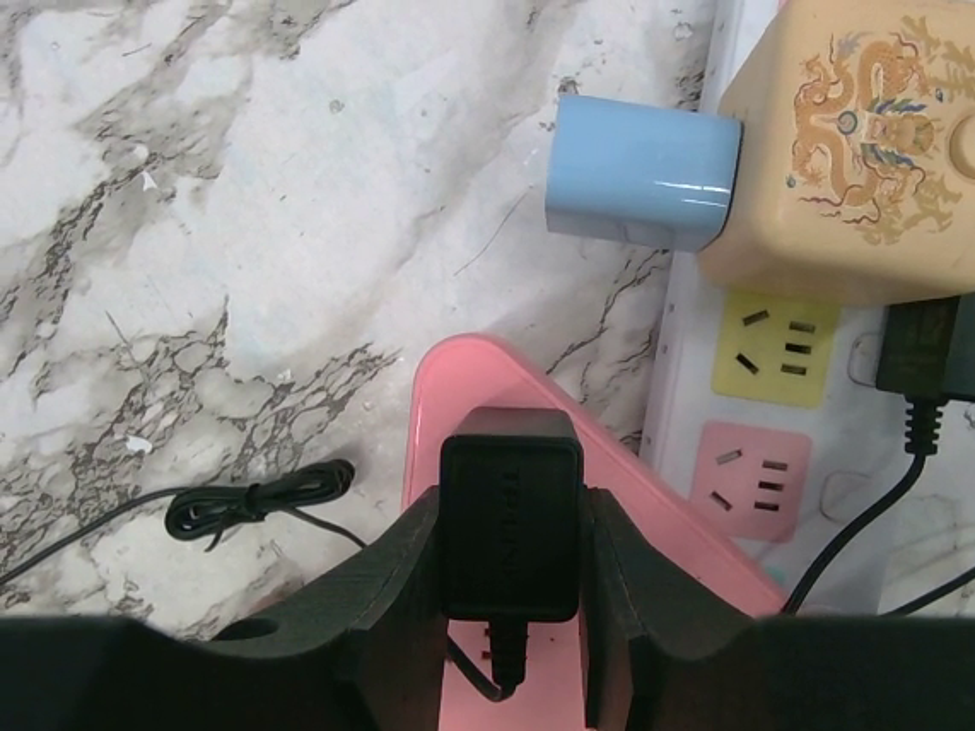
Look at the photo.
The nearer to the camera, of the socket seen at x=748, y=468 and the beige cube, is the beige cube.
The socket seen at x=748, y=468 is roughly 33 millimetres across.
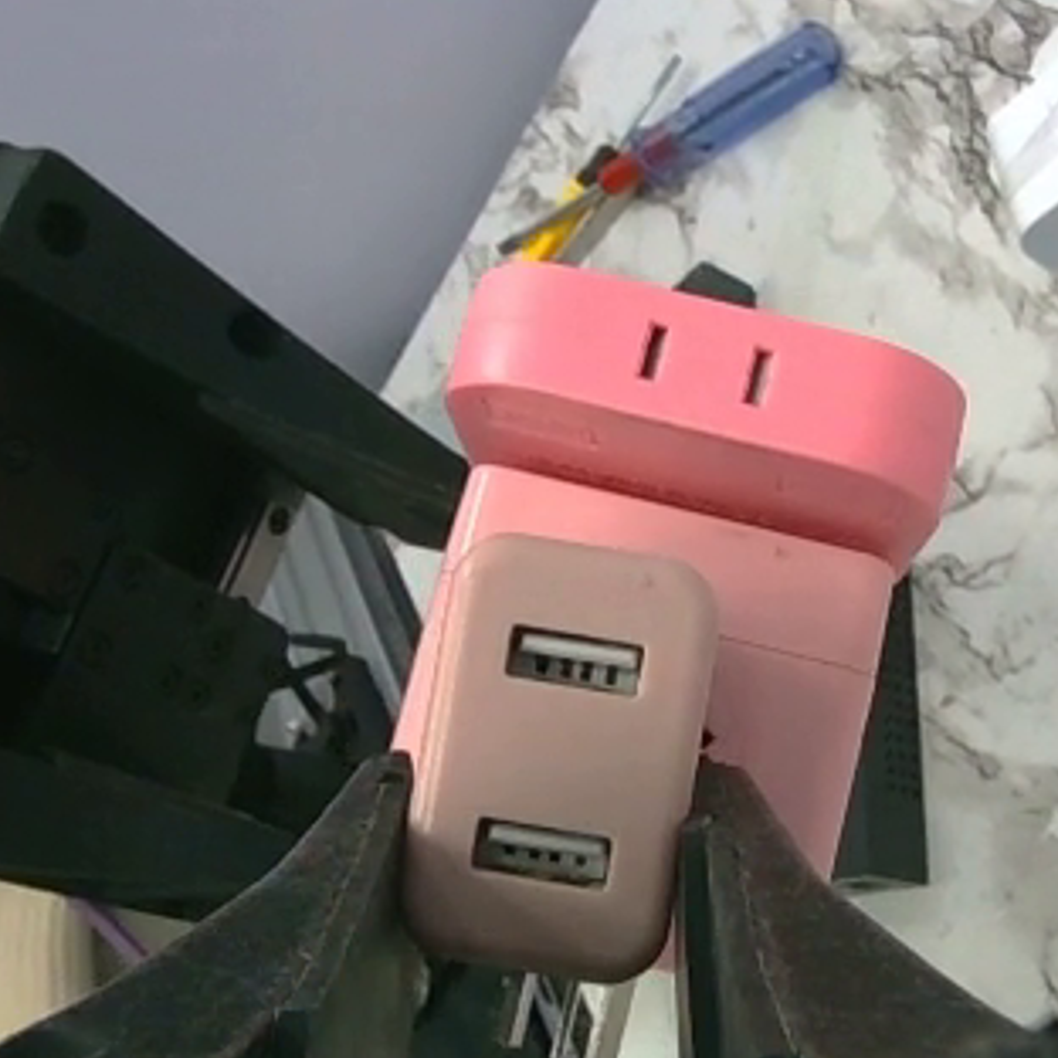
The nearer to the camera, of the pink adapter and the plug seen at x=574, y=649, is the plug.
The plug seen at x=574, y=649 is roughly 26 millimetres across.
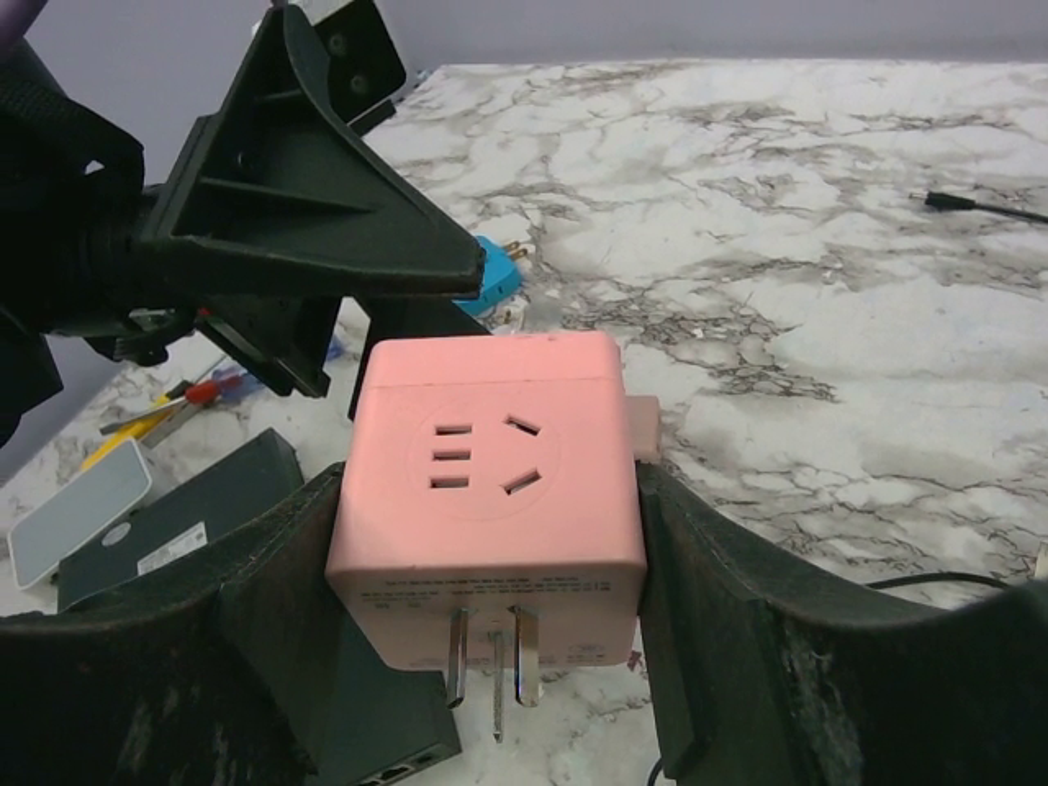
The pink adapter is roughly 57 millimetres across.
